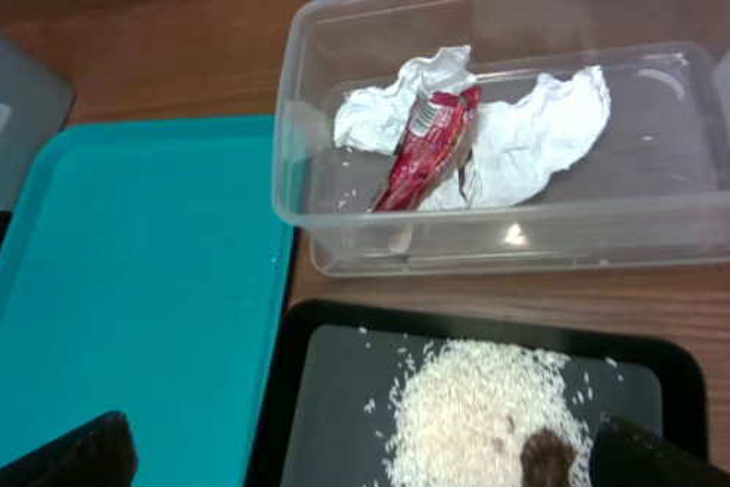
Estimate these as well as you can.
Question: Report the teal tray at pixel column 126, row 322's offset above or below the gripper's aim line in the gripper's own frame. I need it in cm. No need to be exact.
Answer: The up/down move of the end effector in its own frame that lines it up with the teal tray at pixel column 126, row 322 is 15 cm down.

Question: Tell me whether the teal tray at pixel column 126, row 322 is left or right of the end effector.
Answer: Hmm, left.

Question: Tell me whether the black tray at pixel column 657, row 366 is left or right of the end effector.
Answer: Hmm, right.

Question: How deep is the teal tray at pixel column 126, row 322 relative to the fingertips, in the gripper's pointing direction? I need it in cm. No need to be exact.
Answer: Approximately 29 cm.

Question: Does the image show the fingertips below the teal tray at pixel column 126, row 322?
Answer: Yes.

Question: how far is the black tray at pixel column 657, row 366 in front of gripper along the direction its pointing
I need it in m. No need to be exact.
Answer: 0.18 m ahead.

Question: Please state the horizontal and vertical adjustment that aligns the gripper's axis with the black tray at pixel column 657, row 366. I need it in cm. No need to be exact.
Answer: The gripper should go 19 cm right and 12 cm down.

